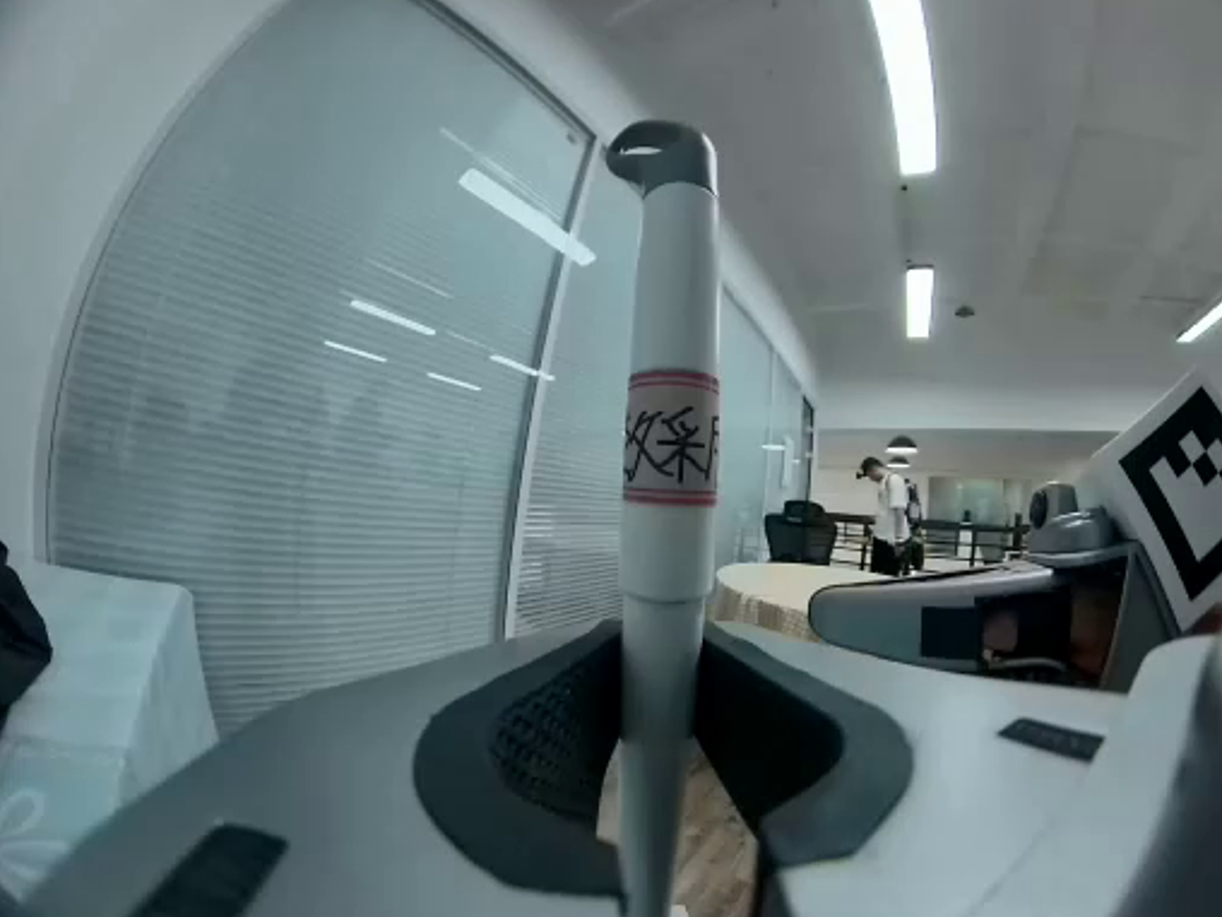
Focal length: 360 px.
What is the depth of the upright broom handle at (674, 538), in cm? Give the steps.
Real span ≈ 2.1 cm
Endpoints: (622, 539), (713, 538)
Span in the image = √((713 − 622)² + (539 − 538)²) = 91 px
Distance = focal length × real span ÷ span in the image = 360 × 2.1 ÷ 91 = 8.3 cm
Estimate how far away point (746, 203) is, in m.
2.327
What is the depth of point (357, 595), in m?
0.654
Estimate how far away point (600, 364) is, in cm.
125.9
